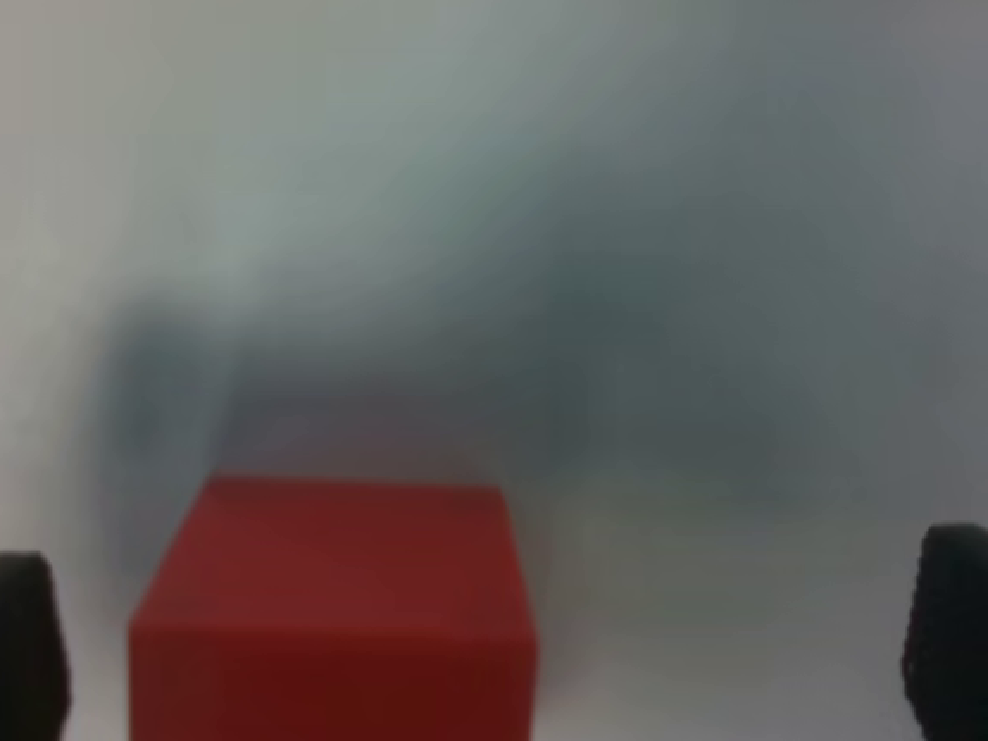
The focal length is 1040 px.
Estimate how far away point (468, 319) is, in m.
0.136
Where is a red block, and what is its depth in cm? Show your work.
Location: (316, 610)
Endpoints: (140, 609), (528, 609)
Size in the image = 528 - 140 = 388 px
Physical size ≈ 3.8 cm
Distance from the camera = focal length × physical size / size in the image = 1040 × 3.8 / 388 = 10.2 cm
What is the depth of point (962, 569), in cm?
10.7
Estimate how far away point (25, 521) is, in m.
0.140
